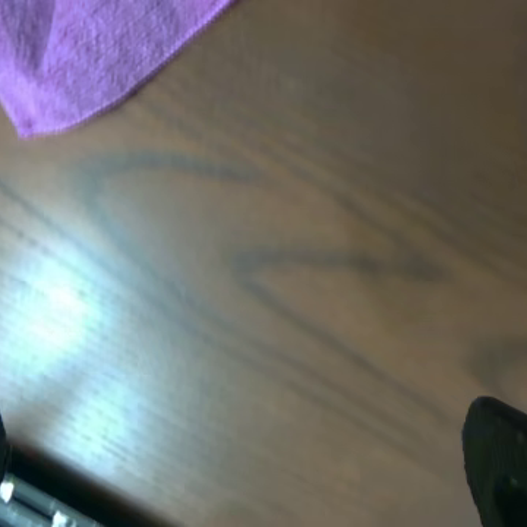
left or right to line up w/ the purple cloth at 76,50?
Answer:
left
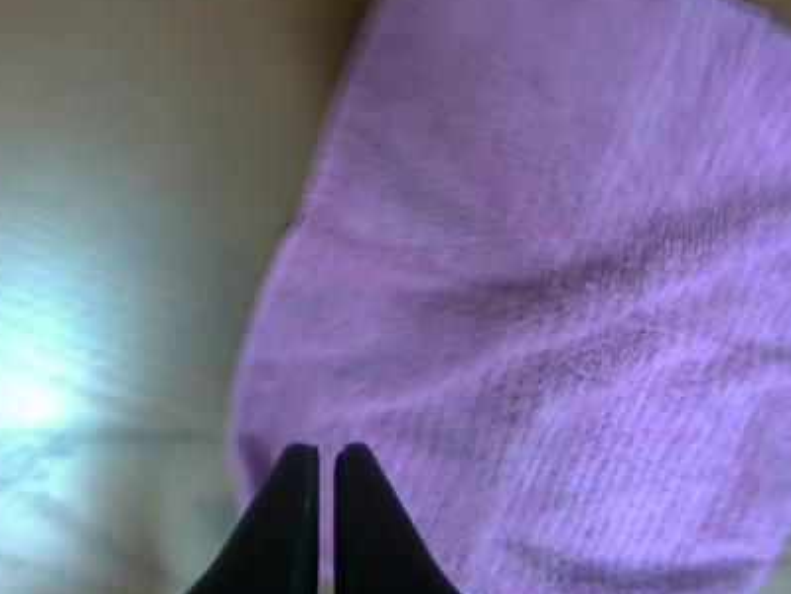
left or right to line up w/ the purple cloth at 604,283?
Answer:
right
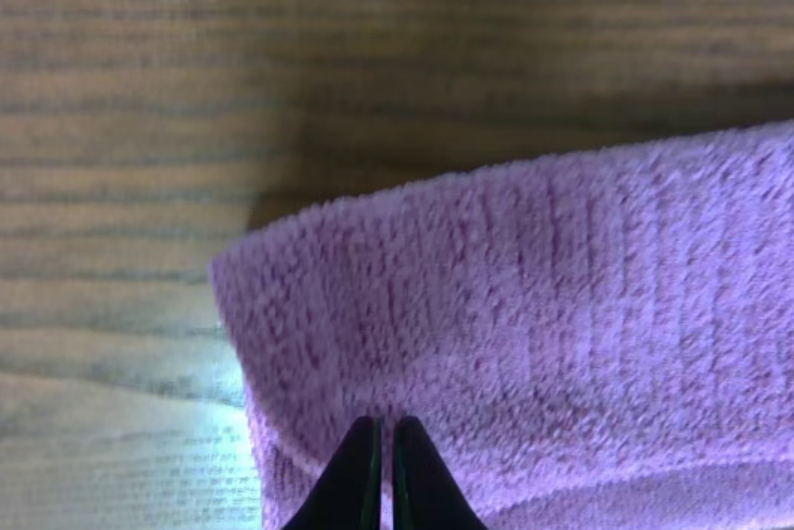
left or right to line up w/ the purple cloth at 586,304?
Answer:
right
